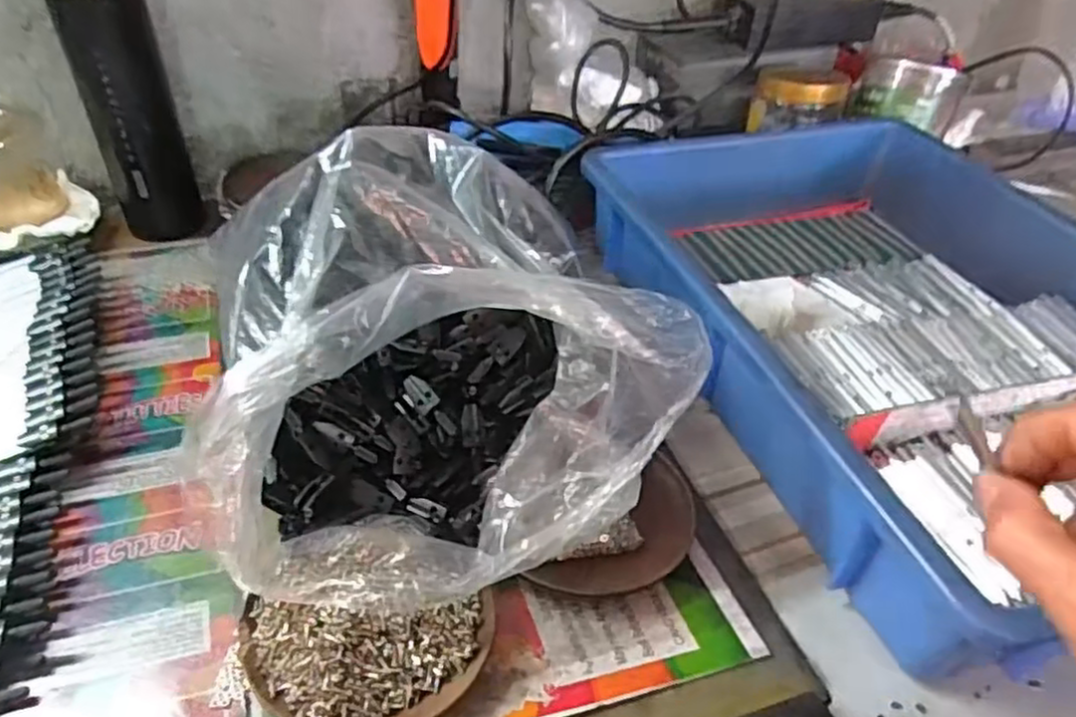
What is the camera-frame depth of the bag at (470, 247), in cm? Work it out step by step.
Edge pixels: (223, 356), (710, 356)
Real span parallel to the image plane ≈ 24.9 cm
Span in pixels = 710 - 223 = 487 px
Focal length ≈ 720 px
Distance = focal length * real span / span in pixels = 720 * 24.9 / 487 = 36.8 cm
